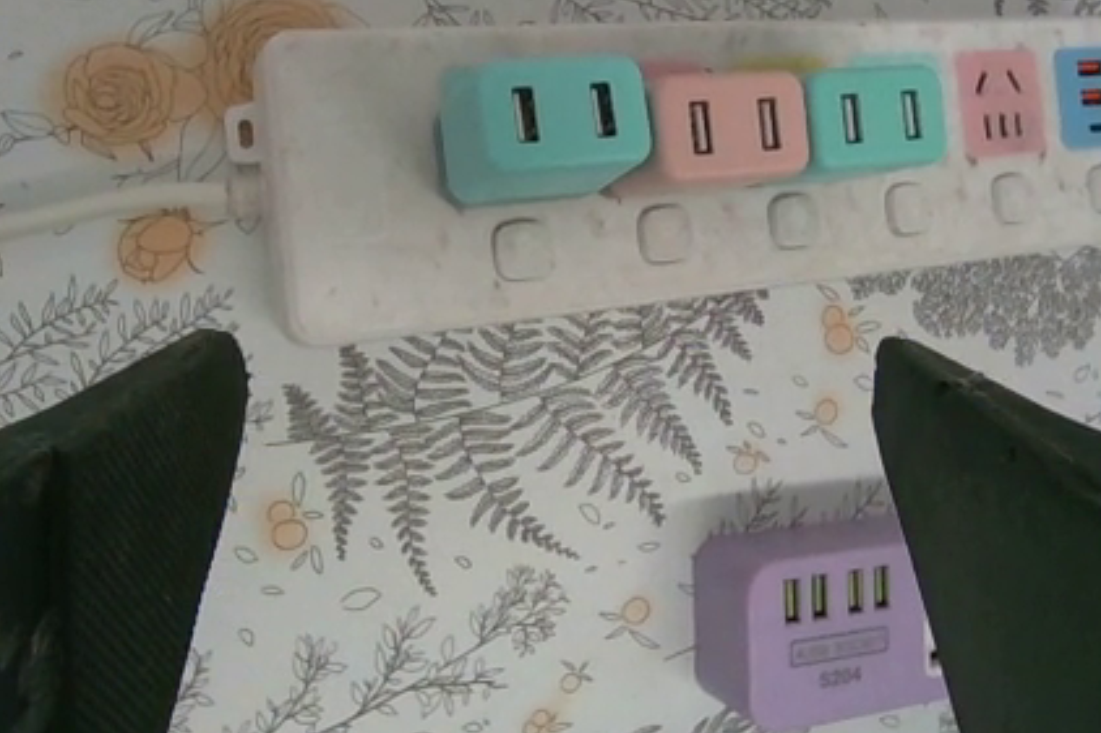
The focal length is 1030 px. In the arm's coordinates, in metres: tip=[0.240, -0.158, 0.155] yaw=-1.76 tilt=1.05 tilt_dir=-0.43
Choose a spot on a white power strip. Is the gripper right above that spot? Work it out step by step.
White power strip: at (379, 256)
Going straight down, the gripper lands at: (361, 356)
Gap right in the picture ≈ -0.003 m
Gap up in the picture ≈ 0.024 m
Picture right, in the arm's axes = (cos(yaw), sin(yaw)) = (cos(-1.76), sin(-1.76)) = (-0.188, -0.982)
Picture up, in the arm's axes = (-sin(yaw), cos(yaw)) = (0.982, -0.188)
Move = gap right * picture right + gap up * picture up = -0.003 * (-0.188, -0.982) + 0.024 * (0.982, -0.188) = (0.024, -0.002) m
New position = tip + move = (0.240, -0.158) + (0.024, -0.002) = (0.264, -0.160) m
Distance to move = sqrt(0.024^2 + (-0.002)^2) = 0.024 m
Lined up (within 0.02 m)? 0.024 >= 0.02, so no
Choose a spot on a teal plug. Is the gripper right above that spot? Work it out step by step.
Teal plug: at (530, 126)
Going straight down, the gripper lands at: (361, 356)
Gap right in the picture ≈ 0.020 m
Gap up in the picture ≈ 0.049 m
Picture right, in the arm's axes = (cos(yaw), sin(yaw)) = (cos(-1.76), sin(-1.76)) = (-0.188, -0.982)
Picture up, in the arm's axes = (-sin(yaw), cos(yaw)) = (0.982, -0.188)
Move = gap right * picture right + gap up * picture up = 0.020 * (-0.188, -0.982) + 0.049 * (0.982, -0.188) = (0.044, -0.029) m
New position = tip + move = (0.240, -0.158) + (0.044, -0.029) = (0.284, -0.187) m
Distance to move = sqrt(0.044^2 + (-0.029)^2) = 0.053 m
Lined up (within 0.02 m)? 0.053 >= 0.02, so no
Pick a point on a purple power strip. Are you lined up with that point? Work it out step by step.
Purple power strip: at (812, 635)
Going straight down, the gripper lands at: (361, 356)
Gap right in the picture ≈ 0.126 m
Gap up in the picture ≈ -0.080 m
Picture right, in the arm's axes = (cos(yaw), sin(yaw)) = (cos(-1.76), sin(-1.76)) = (-0.188, -0.982)
Picture up, in the arm's axes = (-sin(yaw), cos(yaw)) = (0.982, -0.188)
Move = gap right * picture right + gap up * picture up = 0.126 * (-0.188, -0.982) + (-0.080) * (0.982, -0.188) = (-0.102, -0.109) m
New position = tip + move = (0.240, -0.158) + (-0.102, -0.109) = (0.138, -0.267) m
Distance to move = sqrt((-0.102)^2 + (-0.109)^2) = 0.149 m
Lined up (within 0.02 m)? 0.149 >= 0.02, so no
